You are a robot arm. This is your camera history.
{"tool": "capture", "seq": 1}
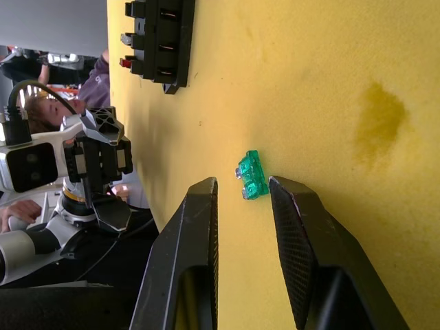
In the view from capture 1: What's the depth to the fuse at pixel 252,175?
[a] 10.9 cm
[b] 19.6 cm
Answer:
[a]
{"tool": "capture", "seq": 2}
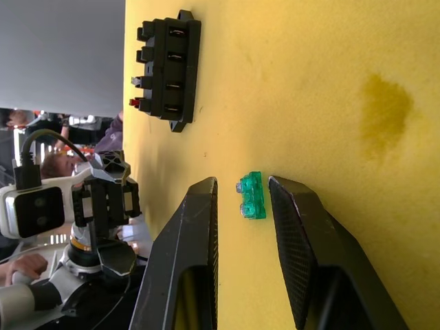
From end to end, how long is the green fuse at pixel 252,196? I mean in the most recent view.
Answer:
1.8 cm
